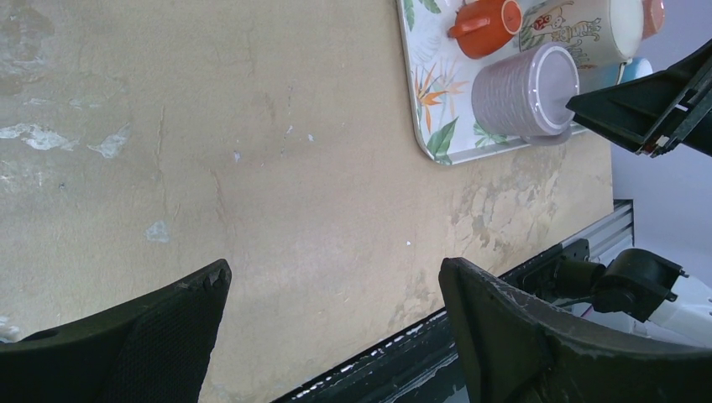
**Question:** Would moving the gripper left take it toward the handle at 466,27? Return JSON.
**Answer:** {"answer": false}

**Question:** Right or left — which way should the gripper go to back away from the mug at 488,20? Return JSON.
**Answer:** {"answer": "left"}

